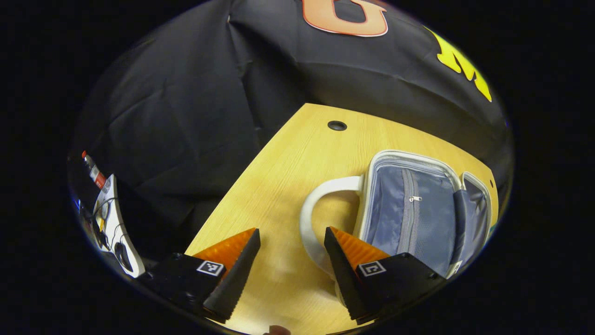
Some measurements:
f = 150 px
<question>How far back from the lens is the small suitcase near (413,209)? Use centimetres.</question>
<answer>16.2 cm.</answer>
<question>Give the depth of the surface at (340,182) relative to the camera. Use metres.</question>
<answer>0.192 m.</answer>
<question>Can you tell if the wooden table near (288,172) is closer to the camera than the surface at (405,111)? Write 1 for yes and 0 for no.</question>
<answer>1</answer>
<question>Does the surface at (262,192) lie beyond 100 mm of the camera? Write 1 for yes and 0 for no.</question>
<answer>1</answer>
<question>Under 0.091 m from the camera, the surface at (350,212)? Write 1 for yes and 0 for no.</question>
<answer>0</answer>
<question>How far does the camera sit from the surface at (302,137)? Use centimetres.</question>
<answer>32.8 cm.</answer>
